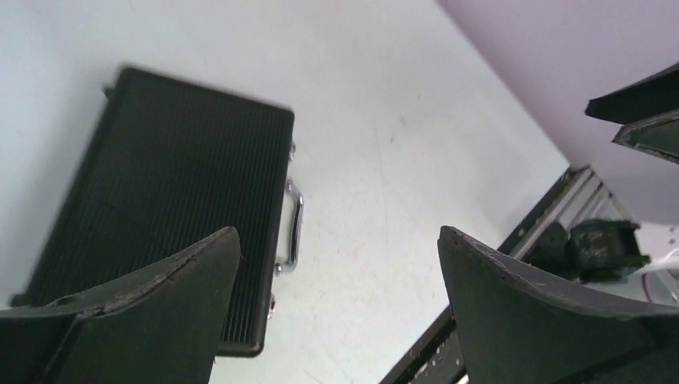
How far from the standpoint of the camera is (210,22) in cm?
52.8

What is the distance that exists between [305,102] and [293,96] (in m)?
0.021

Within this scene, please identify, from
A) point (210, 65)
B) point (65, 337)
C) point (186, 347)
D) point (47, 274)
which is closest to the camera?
point (65, 337)

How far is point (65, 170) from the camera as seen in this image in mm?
380

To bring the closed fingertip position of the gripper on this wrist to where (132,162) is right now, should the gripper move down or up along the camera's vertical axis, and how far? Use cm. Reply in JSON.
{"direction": "up", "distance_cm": 5.0}

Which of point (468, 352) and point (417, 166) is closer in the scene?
point (468, 352)

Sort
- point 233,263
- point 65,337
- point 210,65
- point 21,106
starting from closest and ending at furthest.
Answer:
point 65,337, point 233,263, point 21,106, point 210,65

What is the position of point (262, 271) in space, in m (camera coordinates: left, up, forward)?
(0.083, -0.082, 0.360)

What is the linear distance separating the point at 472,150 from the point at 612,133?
0.316 m

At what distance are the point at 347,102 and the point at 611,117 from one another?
0.359 meters

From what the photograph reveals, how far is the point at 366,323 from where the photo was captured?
443mm

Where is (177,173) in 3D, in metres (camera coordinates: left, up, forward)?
(0.173, 0.021, 0.362)

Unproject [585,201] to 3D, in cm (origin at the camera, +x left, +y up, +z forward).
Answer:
(-50.4, -1.6, 70.3)

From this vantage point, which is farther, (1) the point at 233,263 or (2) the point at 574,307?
(1) the point at 233,263

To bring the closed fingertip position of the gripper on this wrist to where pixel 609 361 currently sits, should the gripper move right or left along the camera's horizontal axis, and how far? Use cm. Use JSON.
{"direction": "right", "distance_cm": 4.6}

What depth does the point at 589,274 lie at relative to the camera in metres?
0.489

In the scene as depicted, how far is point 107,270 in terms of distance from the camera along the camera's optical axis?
1.008 ft

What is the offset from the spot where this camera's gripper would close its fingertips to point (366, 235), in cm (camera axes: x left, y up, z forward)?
(-3.7, -4.2, 34.1)

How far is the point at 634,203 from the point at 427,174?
50.8 cm

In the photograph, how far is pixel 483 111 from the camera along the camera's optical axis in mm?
693

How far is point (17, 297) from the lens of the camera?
0.933 ft

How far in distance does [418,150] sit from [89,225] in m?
0.467

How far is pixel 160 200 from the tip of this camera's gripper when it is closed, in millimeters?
268

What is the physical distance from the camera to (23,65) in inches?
15.97

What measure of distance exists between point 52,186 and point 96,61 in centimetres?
17.7

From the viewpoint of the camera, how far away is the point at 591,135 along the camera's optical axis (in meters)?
0.723

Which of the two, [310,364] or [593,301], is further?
[310,364]
